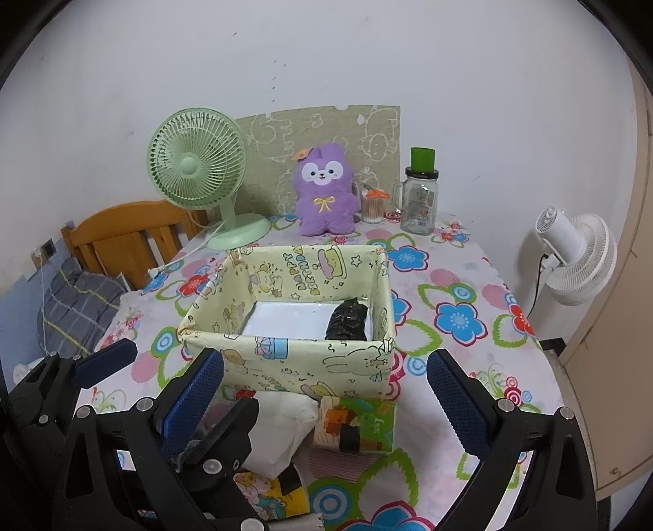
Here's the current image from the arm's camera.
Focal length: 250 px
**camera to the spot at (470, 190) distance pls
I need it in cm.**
Depth: 56.5 centimetres.

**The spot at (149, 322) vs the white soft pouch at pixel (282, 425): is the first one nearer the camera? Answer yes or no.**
no

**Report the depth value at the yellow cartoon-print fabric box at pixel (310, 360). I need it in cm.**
Estimated at 19.4 centimetres.

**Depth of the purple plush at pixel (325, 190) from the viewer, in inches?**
It's roughly 20.0 inches from the lens.

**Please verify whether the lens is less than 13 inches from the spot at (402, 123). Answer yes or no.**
no

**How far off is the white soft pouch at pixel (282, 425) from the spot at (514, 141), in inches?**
31.0 inches

